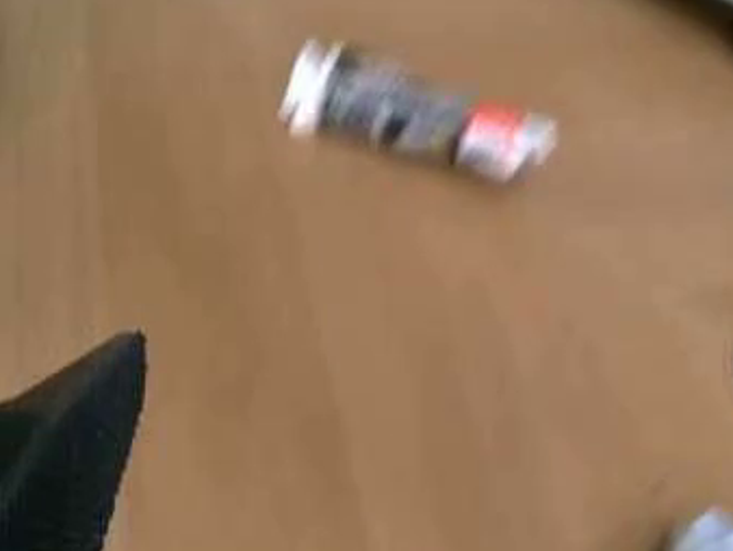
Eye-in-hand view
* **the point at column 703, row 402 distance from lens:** 52.3cm
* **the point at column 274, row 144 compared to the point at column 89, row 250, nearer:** the point at column 89, row 250
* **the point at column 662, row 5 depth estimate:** 83.5cm
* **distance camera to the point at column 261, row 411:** 44.3cm
